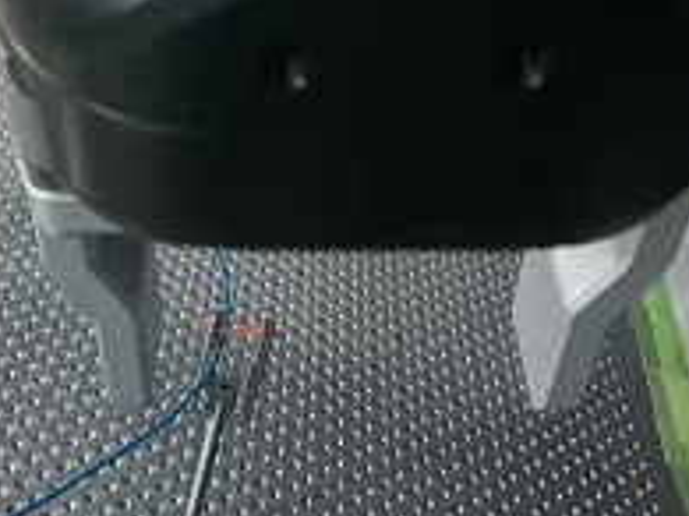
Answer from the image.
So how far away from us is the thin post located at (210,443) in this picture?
55.3 cm
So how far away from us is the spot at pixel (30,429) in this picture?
64.2 cm
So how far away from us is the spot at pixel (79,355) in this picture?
71.0 cm
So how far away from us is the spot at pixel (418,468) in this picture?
70.7 cm
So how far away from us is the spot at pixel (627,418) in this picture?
81.3 cm
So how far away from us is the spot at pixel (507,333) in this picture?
86.3 cm
